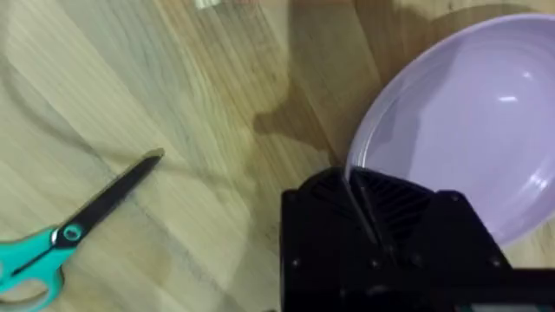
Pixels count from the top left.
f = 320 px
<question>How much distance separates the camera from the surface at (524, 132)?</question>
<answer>21.1 centimetres</answer>
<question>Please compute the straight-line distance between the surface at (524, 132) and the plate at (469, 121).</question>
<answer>3.9 centimetres</answer>
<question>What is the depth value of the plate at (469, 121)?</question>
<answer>20.9 centimetres</answer>
